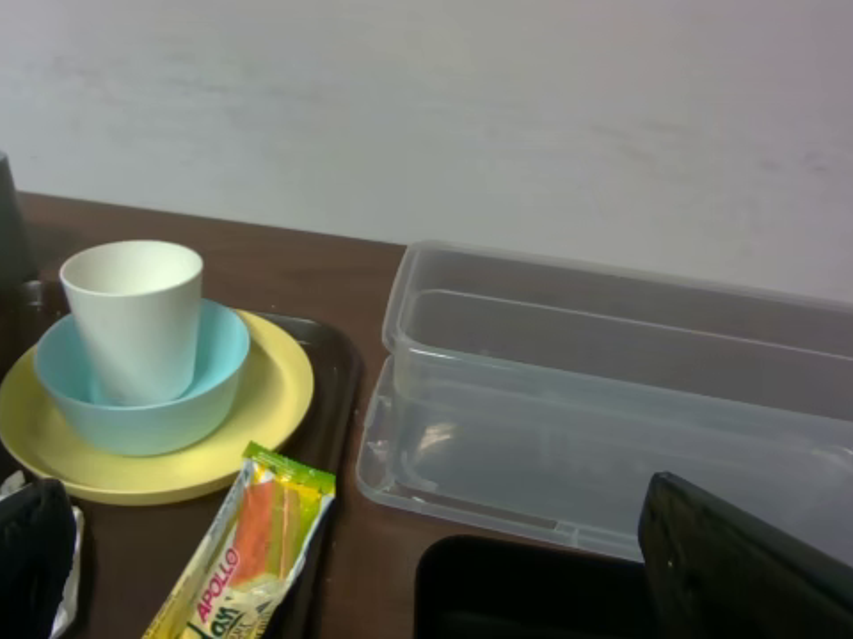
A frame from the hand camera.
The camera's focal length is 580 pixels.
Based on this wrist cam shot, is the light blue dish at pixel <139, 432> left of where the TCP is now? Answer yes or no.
yes
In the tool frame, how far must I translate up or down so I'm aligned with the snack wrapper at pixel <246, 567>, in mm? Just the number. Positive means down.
133
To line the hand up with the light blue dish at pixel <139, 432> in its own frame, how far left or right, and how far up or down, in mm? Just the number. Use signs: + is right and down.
[-107, 107]
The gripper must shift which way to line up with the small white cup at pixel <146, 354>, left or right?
left
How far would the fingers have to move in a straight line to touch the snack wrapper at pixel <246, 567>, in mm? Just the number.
178
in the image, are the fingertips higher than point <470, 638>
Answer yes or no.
yes
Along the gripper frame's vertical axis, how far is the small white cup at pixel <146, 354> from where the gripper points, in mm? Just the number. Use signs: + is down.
74
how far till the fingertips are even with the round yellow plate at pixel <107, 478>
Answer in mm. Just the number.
167
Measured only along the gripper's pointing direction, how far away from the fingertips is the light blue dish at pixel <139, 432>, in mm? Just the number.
173
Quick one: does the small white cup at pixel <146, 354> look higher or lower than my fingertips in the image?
higher
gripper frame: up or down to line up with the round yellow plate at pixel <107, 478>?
down
